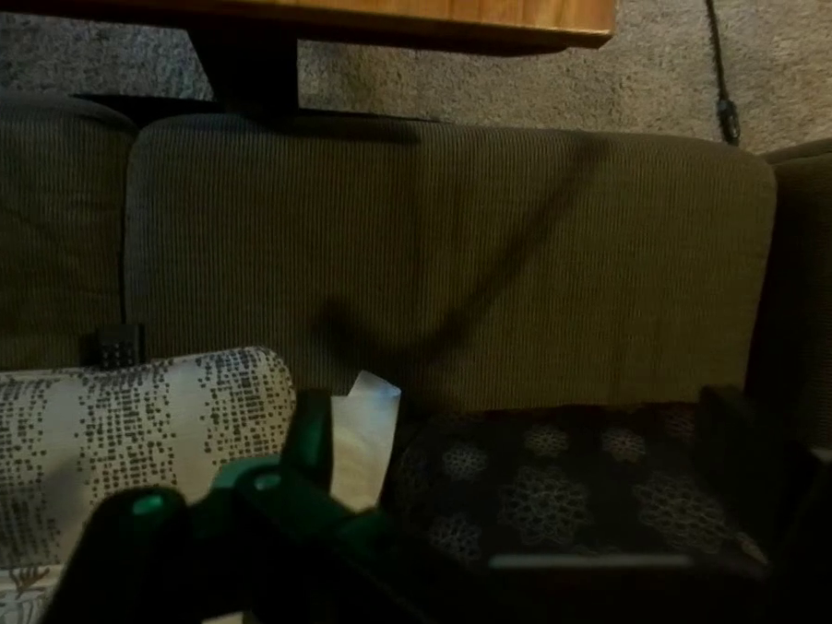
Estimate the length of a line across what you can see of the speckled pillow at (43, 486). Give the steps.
Physical size: about 19.6 cm
Edges: (38, 371), (48, 564)
Size in pixels = sqrt((48 - 38)^2 + (564 - 371)^2) = 193 px
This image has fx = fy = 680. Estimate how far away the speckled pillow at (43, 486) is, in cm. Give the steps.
Depth = focal length * physical size / size in pixels = 680 * 19.6 / 193 = 69.1 cm
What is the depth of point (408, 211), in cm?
81.5
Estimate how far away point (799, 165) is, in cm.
89.8
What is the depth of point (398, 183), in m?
0.808
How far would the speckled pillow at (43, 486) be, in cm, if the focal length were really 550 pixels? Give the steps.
Depth = focal length * physical size / size in pixels = 550 * 19.6 / 193 = 55.9 cm
